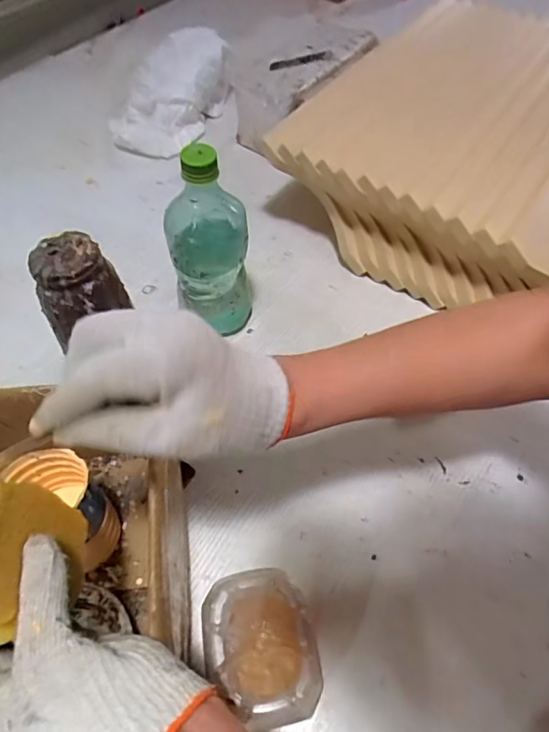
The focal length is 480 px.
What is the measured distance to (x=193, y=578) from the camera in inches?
15.89

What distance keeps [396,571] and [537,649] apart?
116mm

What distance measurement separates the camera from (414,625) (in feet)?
1.252

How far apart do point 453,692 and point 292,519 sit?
0.171 meters

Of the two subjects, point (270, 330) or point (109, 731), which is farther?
point (270, 330)

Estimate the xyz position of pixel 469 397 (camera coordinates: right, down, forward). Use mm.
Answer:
(125, 20, 311)

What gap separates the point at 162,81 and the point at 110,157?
0.144 m

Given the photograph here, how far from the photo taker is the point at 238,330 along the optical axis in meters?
0.543

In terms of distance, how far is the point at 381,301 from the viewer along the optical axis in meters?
0.568

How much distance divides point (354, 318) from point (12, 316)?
0.400m

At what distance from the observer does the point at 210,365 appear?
23.6 cm

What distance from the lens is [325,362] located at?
0.299 metres

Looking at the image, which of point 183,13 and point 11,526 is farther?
point 183,13

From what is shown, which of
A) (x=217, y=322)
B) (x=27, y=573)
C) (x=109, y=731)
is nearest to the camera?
(x=109, y=731)

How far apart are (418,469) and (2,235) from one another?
0.602 m

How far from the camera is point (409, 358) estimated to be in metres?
0.294

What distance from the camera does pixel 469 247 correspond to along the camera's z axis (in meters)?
0.488

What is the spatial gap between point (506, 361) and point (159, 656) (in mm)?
257

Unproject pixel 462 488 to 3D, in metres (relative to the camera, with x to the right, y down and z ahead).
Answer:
(0.172, 0.112, 0.444)

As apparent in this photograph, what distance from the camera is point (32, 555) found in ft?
0.815

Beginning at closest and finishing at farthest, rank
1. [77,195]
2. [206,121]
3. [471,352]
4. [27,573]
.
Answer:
[27,573] < [471,352] < [77,195] < [206,121]

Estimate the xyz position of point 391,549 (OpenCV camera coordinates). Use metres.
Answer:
(0.100, 0.157, 0.414)

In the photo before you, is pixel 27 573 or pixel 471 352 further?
pixel 471 352
